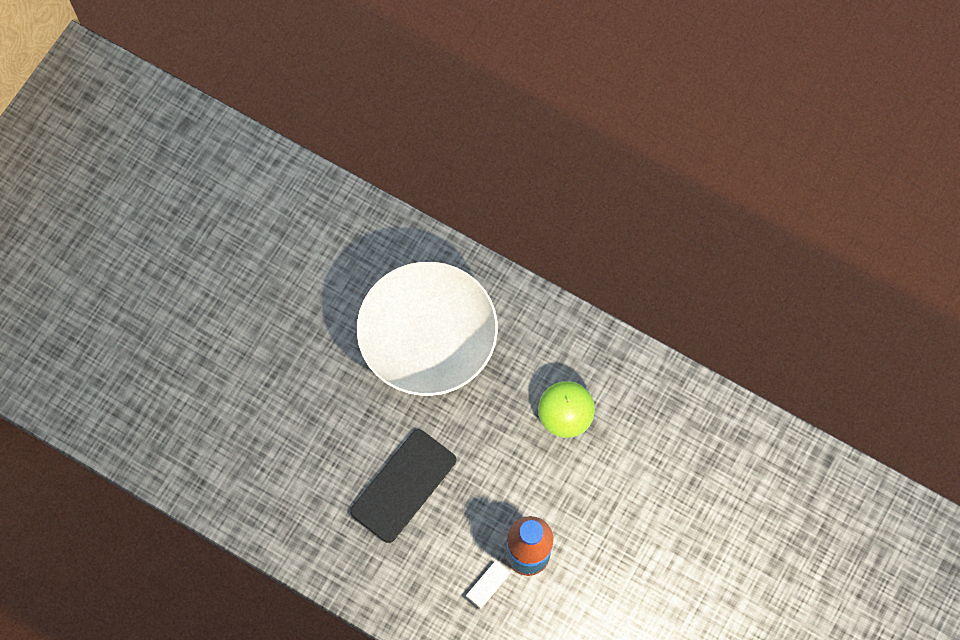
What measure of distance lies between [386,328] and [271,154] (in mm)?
327

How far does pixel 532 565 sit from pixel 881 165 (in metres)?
1.400

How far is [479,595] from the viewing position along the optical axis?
227.9cm

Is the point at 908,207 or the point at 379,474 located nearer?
the point at 379,474

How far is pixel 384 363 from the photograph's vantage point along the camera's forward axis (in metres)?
2.378

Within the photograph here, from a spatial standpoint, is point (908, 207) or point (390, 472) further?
point (908, 207)

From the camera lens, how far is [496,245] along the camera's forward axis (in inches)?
126.45

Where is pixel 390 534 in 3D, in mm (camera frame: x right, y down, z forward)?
(-123, 294, 2313)

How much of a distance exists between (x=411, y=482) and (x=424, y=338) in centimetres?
21.1

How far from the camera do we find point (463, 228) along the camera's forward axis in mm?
3223

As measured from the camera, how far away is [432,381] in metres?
2.377

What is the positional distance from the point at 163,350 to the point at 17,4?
535mm

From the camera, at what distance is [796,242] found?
3214mm

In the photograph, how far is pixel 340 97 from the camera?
331.0 cm

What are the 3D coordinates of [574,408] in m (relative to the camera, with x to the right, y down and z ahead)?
(0.129, 0.121, 2.305)

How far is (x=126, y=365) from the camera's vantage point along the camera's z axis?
2.399m
